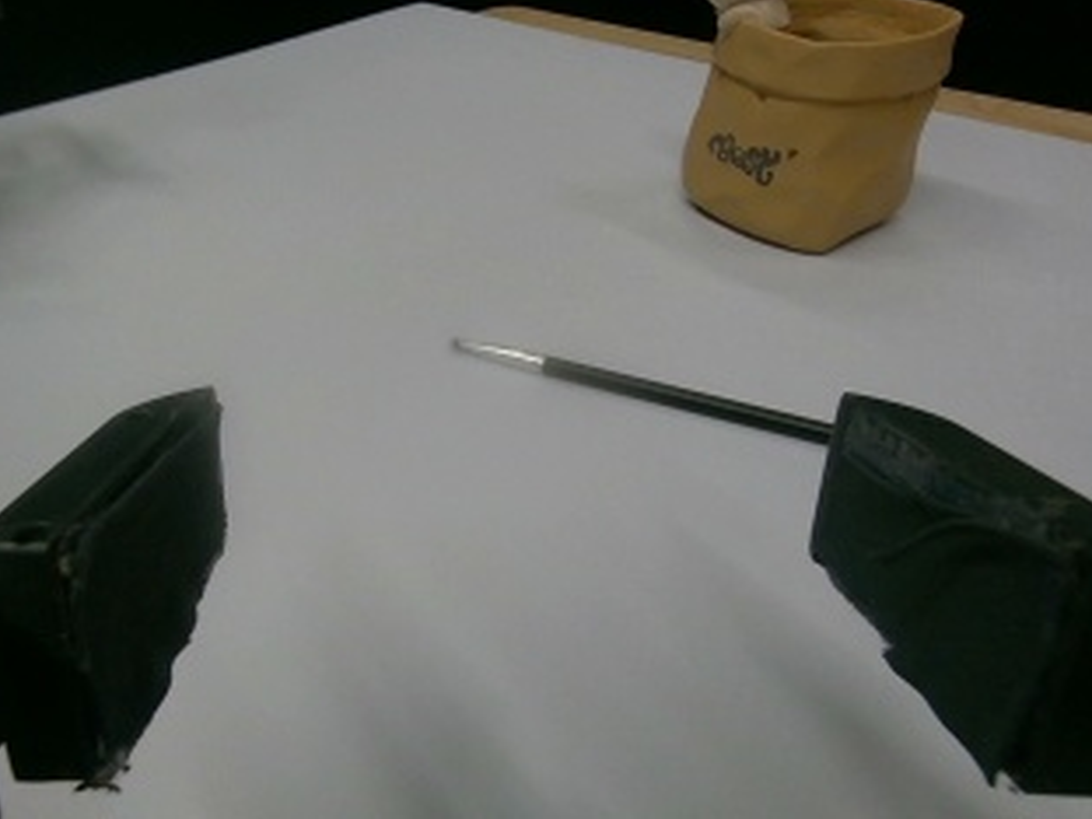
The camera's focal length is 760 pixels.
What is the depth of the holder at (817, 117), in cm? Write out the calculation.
True span ≈ 7.6 cm
Edge pixels: (709, 78), (916, 143)
Span in pixels = sqrt((916 - 709)^2 + (143 - 78)^2) = 217 px
Depth = focal length * true span / span in pixels = 760 * 7.6 / 217 = 26.6 cm
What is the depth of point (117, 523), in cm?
6.8
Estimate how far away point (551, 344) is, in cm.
26.1
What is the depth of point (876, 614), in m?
0.085
